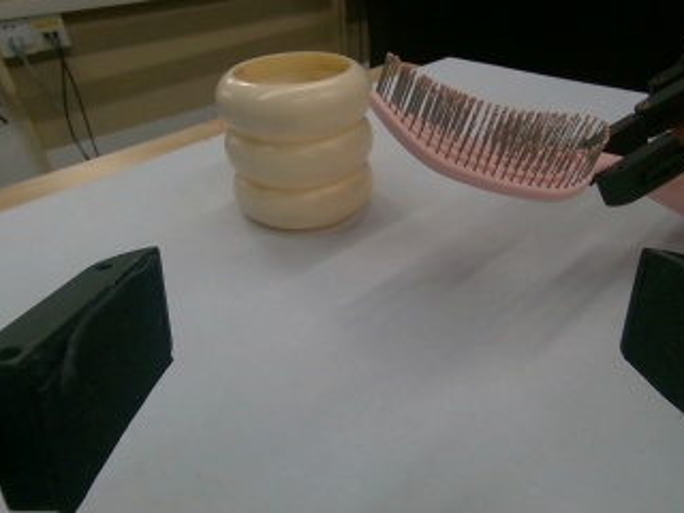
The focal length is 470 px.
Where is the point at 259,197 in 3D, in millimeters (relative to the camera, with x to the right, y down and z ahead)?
(-56, -40, 315)

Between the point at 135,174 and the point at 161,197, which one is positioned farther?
the point at 135,174

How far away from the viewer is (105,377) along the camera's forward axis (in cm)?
7.1

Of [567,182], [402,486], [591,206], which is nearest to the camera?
[402,486]

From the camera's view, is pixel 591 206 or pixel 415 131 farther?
pixel 591 206

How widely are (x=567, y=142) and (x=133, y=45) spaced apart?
1.52m

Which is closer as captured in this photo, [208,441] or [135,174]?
[208,441]

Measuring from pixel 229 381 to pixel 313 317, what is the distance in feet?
0.19

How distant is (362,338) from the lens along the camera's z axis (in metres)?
0.24

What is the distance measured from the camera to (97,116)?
1.43m

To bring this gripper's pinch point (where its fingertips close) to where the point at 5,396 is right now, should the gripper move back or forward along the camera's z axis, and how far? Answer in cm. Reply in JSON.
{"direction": "back", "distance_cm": 5.5}

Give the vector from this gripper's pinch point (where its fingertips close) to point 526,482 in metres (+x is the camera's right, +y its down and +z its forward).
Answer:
(0.061, 0.086, 0.068)

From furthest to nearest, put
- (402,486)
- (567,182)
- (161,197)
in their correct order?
(161,197)
(567,182)
(402,486)

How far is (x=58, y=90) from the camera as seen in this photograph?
1.34 meters

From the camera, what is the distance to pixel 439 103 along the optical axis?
0.23 metres

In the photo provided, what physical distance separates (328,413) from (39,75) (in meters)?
1.49

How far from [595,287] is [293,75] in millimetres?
251

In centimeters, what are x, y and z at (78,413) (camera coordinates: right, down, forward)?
(-3.7, 2.2, 6.5)

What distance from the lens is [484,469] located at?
0.18 metres

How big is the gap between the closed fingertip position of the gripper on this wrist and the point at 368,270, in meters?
0.18

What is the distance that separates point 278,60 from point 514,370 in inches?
10.36

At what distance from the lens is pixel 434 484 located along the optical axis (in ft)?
0.59

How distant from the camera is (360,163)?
0.32 meters

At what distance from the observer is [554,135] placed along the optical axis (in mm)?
235

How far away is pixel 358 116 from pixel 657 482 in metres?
0.24

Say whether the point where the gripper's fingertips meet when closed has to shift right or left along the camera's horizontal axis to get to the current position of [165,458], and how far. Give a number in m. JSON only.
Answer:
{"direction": "left", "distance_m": 0.085}

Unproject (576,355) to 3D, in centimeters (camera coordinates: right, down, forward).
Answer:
(11.6, 4.9, 22.8)
